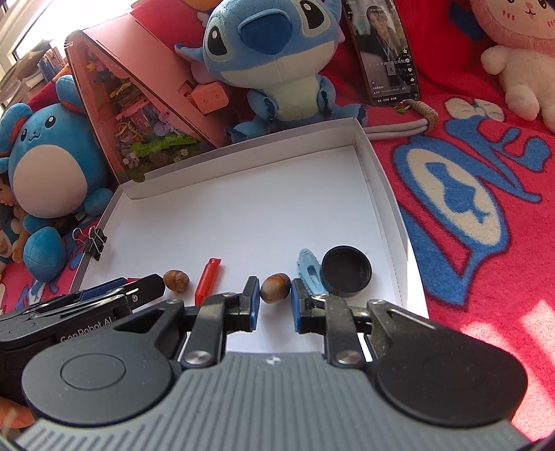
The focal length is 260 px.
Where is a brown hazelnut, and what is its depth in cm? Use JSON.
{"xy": [276, 292], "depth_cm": 14.3}
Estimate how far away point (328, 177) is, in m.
0.233
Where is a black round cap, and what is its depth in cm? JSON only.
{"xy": [346, 270], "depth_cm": 16.1}
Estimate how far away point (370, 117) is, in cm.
27.6
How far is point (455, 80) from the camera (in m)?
0.257
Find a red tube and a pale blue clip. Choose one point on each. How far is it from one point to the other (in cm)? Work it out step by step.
Red tube: pixel (208, 281), depth ≈ 19.3 cm
Pale blue clip: pixel (307, 269), depth ≈ 17.4 cm
Gap in the image plane ≈ 7.6 cm
Depth gap = 19.3 - 17.4 = 1.9 cm
Total distance = sqrt(gap in the image plane^2 + depth gap^2) = sqrt(7.6^2 + 1.9^2) = 7.8 cm
